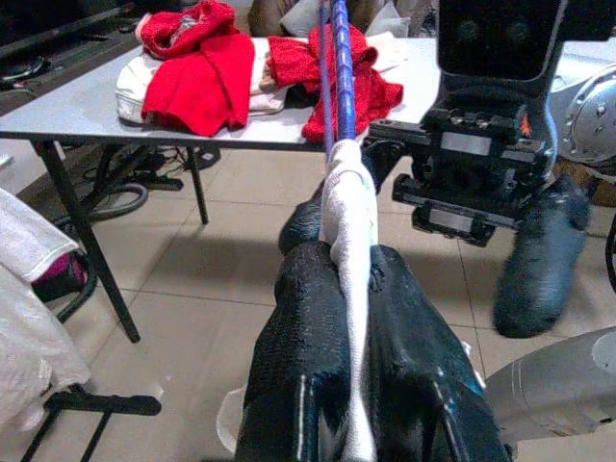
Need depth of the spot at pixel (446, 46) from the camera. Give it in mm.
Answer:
146
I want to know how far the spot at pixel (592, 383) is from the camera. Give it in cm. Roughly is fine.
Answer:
39
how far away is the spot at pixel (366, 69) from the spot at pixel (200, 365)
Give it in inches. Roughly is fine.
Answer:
32
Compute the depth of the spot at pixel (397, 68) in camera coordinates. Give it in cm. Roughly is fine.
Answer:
88
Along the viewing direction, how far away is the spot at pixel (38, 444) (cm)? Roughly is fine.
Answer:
89
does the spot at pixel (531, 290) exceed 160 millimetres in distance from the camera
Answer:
no
